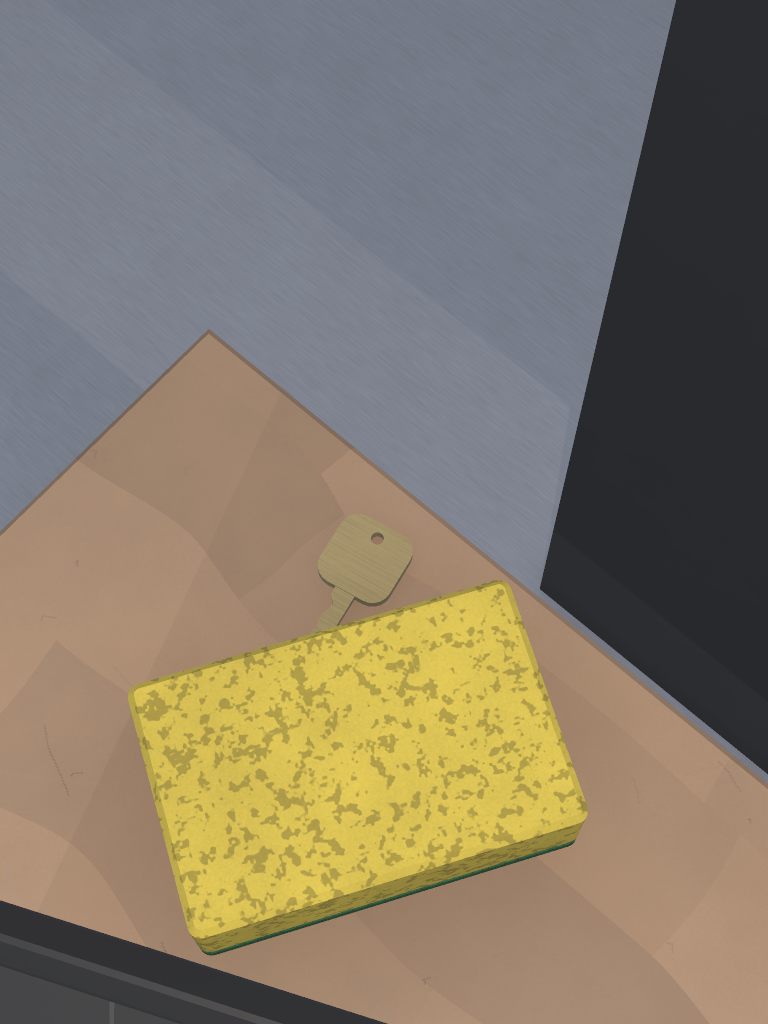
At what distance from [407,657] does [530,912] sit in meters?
0.08

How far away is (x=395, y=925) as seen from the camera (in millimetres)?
523

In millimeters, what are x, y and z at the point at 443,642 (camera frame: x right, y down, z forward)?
(17, 37, 517)

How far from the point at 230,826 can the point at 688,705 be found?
1020 millimetres

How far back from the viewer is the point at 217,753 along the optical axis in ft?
1.66

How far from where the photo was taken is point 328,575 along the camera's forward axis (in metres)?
0.56

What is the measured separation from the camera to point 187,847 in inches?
19.51

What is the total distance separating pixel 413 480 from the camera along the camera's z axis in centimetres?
155.7

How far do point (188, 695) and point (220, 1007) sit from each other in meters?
0.19

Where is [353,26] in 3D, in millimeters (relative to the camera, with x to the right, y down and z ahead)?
(-29, -464, 1730)

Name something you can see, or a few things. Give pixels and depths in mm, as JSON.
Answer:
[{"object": "sponge", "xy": [355, 766], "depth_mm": 504}]

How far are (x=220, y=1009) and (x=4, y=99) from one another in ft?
4.88

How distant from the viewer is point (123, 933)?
52.2 centimetres

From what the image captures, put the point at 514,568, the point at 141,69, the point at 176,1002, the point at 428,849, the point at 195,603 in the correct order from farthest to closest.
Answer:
the point at 141,69 → the point at 514,568 → the point at 195,603 → the point at 428,849 → the point at 176,1002

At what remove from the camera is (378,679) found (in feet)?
1.68

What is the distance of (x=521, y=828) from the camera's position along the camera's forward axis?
1.631 feet

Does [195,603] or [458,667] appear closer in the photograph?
[458,667]

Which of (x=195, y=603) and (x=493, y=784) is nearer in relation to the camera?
(x=493, y=784)
